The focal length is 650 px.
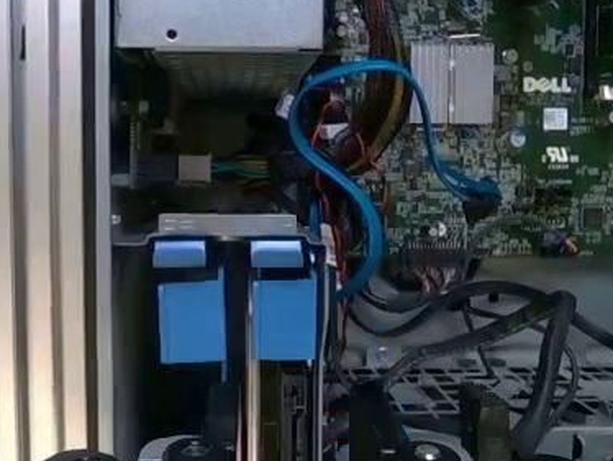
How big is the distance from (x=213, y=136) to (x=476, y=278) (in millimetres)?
164

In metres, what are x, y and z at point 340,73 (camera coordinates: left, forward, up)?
(-0.012, 0.238, 0.057)

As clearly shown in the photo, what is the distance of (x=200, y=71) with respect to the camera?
0.229 m

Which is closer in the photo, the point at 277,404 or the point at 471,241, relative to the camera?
the point at 277,404

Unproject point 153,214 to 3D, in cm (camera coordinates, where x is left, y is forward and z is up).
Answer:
(5.4, 22.7, 0.6)

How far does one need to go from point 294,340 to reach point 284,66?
0.093 m

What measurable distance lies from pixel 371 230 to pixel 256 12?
0.094m

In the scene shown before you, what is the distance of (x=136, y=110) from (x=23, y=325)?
0.192 m

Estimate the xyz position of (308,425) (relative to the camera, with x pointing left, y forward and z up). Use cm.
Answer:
(0.0, 22.1, -6.6)

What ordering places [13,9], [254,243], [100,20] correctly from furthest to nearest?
[13,9], [254,243], [100,20]

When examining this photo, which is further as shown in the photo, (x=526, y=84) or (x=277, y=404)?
(x=526, y=84)

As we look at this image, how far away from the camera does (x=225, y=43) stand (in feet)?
0.627

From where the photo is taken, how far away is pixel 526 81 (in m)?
0.354

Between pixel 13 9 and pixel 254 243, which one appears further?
pixel 13 9

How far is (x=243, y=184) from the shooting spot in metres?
0.295

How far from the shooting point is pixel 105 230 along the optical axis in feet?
0.632

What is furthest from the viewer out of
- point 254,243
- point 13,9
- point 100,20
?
point 13,9

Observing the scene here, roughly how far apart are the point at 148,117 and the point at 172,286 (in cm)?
6.1

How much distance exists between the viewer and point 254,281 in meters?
0.208

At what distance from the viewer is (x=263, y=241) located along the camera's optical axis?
20.8cm

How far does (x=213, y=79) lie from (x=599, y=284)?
25.8 centimetres

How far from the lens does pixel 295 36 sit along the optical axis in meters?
0.194

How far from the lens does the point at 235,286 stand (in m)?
0.219
